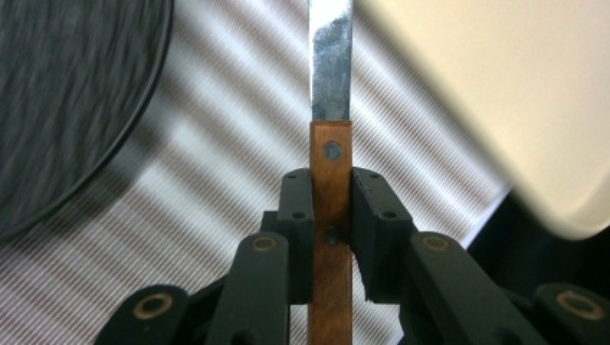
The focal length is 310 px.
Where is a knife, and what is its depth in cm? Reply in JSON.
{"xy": [337, 304], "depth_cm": 9.3}
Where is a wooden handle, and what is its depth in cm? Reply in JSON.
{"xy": [328, 132], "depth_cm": 8.9}
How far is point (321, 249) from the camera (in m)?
0.093
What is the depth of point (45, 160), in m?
0.118
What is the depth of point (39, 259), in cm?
13.1
